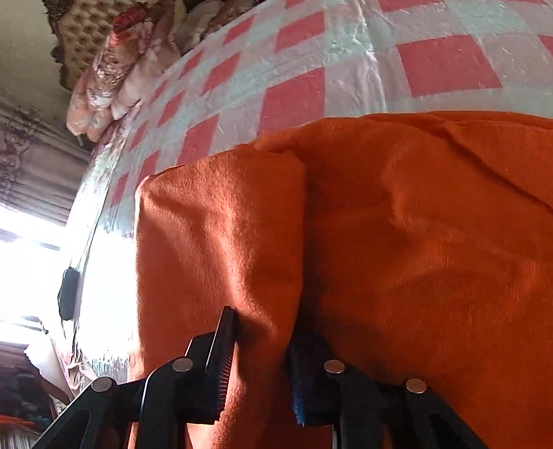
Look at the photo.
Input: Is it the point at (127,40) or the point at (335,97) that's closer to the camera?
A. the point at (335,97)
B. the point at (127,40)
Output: A.
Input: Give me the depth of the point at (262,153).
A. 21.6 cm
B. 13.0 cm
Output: B.
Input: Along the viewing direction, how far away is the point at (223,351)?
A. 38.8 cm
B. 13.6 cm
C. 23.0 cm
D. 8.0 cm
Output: D.
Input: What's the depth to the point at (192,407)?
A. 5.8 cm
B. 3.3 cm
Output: A.
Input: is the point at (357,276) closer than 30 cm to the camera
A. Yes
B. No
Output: A.
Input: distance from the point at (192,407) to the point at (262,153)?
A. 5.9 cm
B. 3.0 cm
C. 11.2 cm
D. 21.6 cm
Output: C.
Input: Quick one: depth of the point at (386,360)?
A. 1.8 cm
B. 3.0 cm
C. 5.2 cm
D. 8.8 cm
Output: D.
